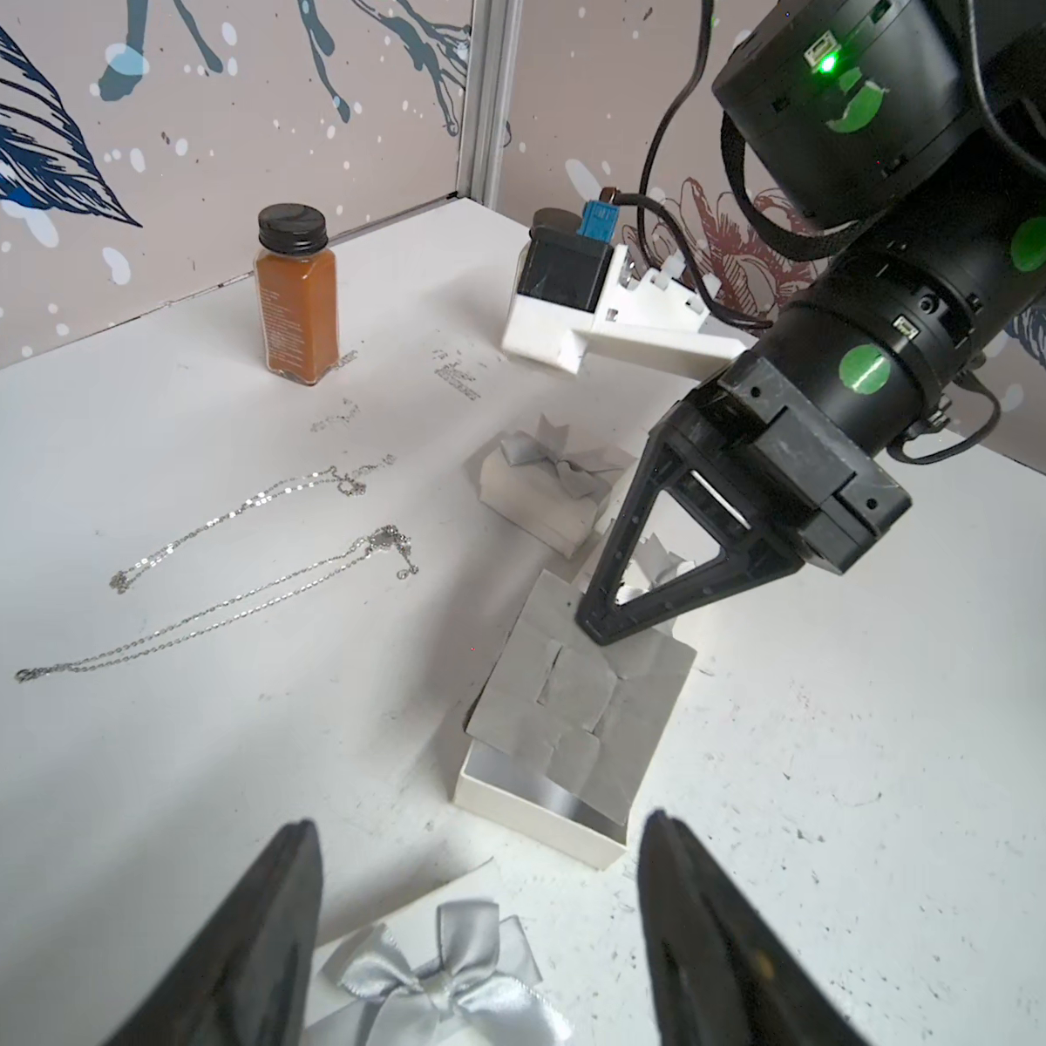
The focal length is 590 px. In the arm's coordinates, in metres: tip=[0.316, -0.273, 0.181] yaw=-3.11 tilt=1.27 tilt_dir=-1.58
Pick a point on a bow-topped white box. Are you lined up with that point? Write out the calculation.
Bow-topped white box: pixel (440, 987)
Spot straight below the gripper: (428, 992)
Error right in the picture: about 0.004 m
Error up in the picture: about 0.001 m
Picture right, in the arm's axes = (cos(yaw), sin(yaw)) = (cos(-3.11), sin(-3.11)) = (-1.000, -0.032)
Picture up, in the arm's axes = (-sin(yaw), cos(yaw)) = (0.032, -1.000)
Move = error right * picture right + error up * picture up = 0.004 * (-1.000, -0.032) + 0.001 * (0.032, -1.000) = (-0.004, -0.001) m
New position = tip + move = (0.316, -0.273) + (-0.004, -0.001) = (0.312, -0.274) m
Distance to move = sqrt((-0.004)^2 + (-0.001)^2) = 0.004 m
Lined up (within 0.02 m)? 0.004 < 0.02, so yes
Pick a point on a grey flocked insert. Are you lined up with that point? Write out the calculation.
Grey flocked insert: pixel (580, 716)
Spot straight below the gripper: (428, 992)
Error right in the picture: about 0.052 m
Error up in the picture: about 0.076 m
Picture right, in the arm's axes = (cos(yaw), sin(yaw)) = (cos(-3.11), sin(-3.11)) = (-1.000, -0.032)
Picture up, in the arm's axes = (-sin(yaw), cos(yaw)) = (0.032, -1.000)
Move = error right * picture right + error up * picture up = 0.052 * (-1.000, -0.032) + 0.076 * (0.032, -1.000) = (-0.050, -0.078) m
New position = tip + move = (0.316, -0.273) + (-0.050, -0.078) = (0.266, -0.351) m
Distance to move = sqrt((-0.050)^2 + (-0.078)^2) = 0.093 m
Lined up (within 0.02 m)? 0.093 >= 0.02, so no
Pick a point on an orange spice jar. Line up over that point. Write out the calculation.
Orange spice jar: pixel (296, 294)
Spot straight below the gripper: (428, 992)
Error right in the picture: about -0.108 m
Error up in the picture: about 0.338 m
Picture right, in the arm's axes = (cos(yaw), sin(yaw)) = (cos(-3.11), sin(-3.11)) = (-1.000, -0.032)
Picture up, in the arm's axes = (-sin(yaw), cos(yaw)) = (0.032, -1.000)
Move = error right * picture right + error up * picture up = -0.108 * (-1.000, -0.032) + 0.338 * (0.032, -1.000) = (0.119, -0.335) m
New position = tip + move = (0.316, -0.273) + (0.119, -0.335) = (0.435, -0.608) m
Distance to move = sqrt(0.119^2 + (-0.335)^2) = 0.356 m
Already lined up (within 0.02 m)? 0.356 >= 0.02, so no
